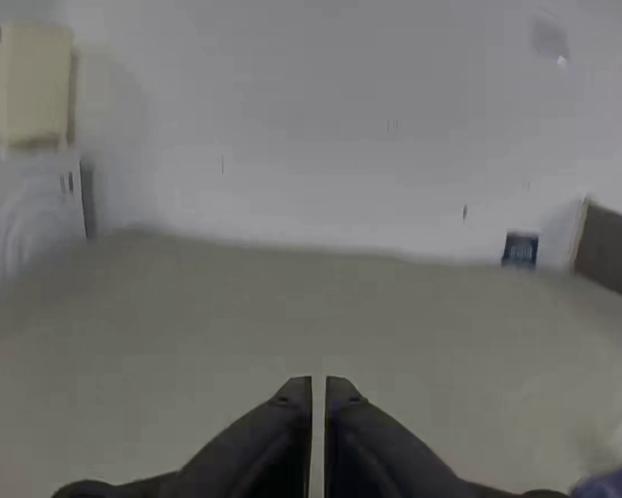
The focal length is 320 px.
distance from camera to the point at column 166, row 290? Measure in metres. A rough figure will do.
Roughly 0.76 metres from the viewpoint.

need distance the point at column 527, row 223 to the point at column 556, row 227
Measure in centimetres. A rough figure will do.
Just about 17 centimetres.

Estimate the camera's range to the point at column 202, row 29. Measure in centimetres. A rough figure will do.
Maybe 100 centimetres.

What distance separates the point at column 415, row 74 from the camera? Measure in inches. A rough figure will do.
Approximately 40 inches.

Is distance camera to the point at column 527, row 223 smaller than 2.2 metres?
Yes.

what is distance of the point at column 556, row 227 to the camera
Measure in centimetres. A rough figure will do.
The point at column 556, row 227 sits about 116 centimetres away.

